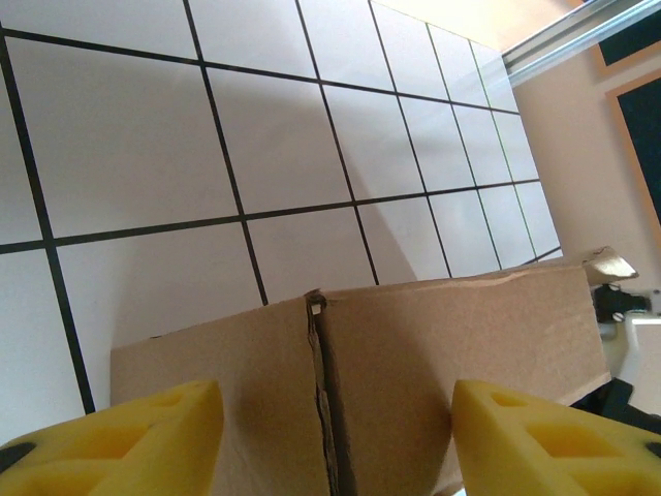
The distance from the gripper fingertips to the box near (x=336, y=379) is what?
2.1 centimetres
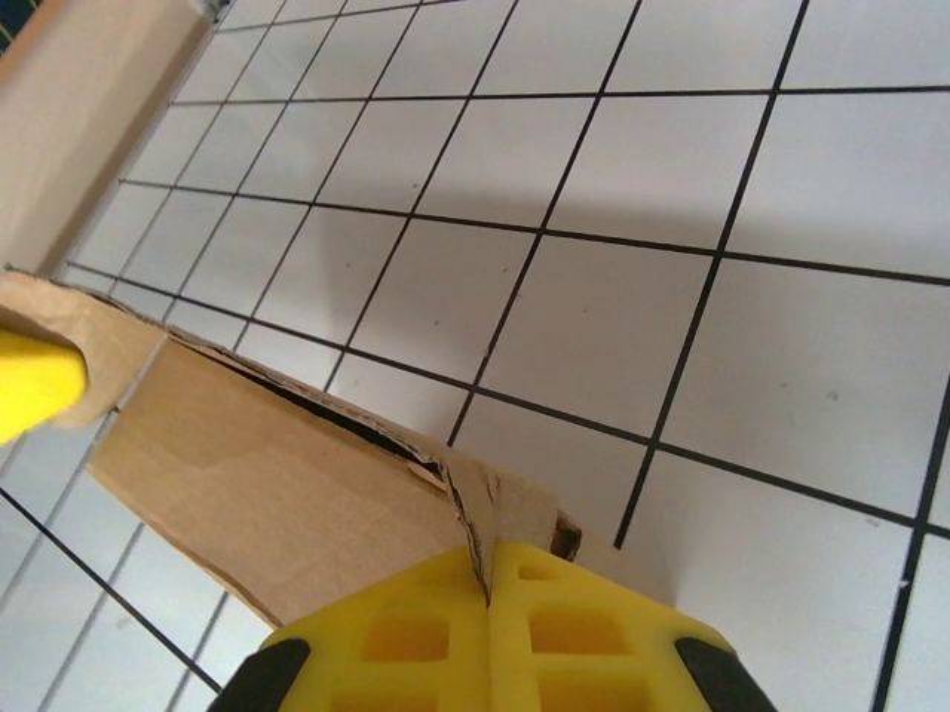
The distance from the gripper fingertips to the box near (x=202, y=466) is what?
11.0 centimetres
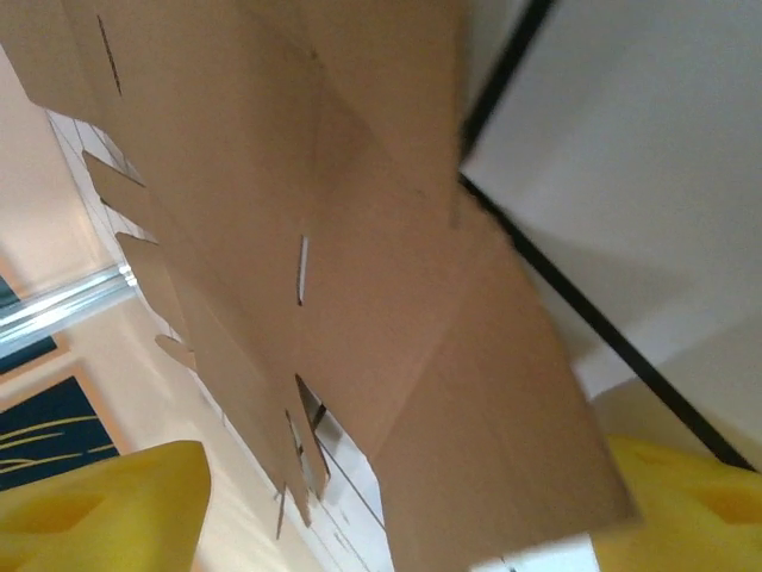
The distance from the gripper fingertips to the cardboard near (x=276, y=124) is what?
9.4 centimetres
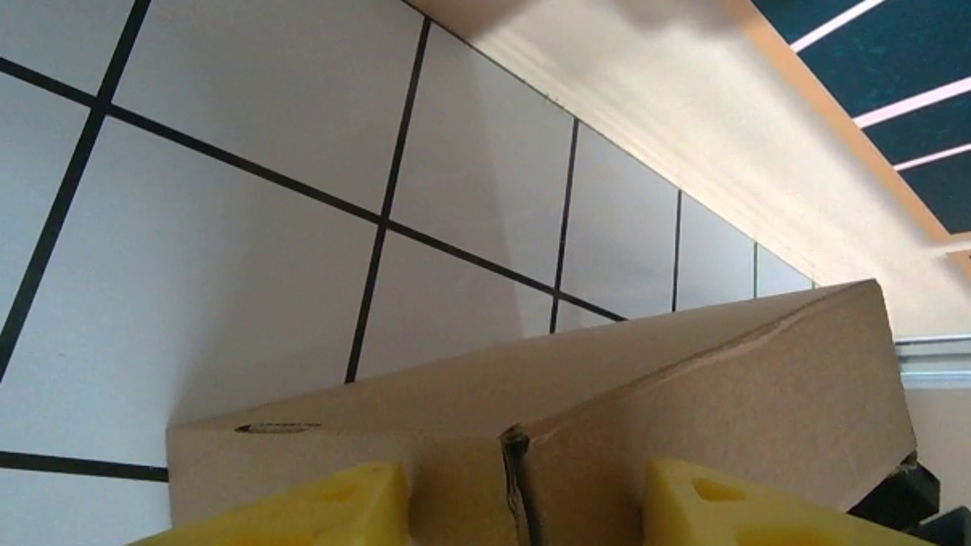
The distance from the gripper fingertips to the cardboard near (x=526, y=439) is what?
1.6 centimetres
